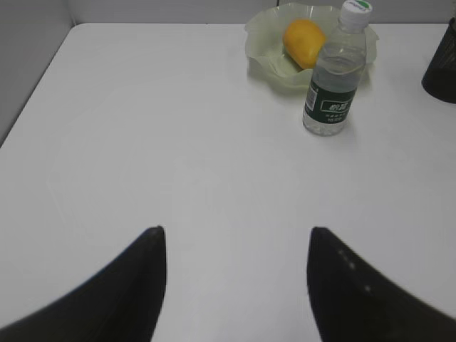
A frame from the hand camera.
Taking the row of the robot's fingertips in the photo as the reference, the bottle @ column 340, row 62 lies above it.
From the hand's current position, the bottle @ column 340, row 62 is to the right.
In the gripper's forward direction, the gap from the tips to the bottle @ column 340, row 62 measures 12 inches.
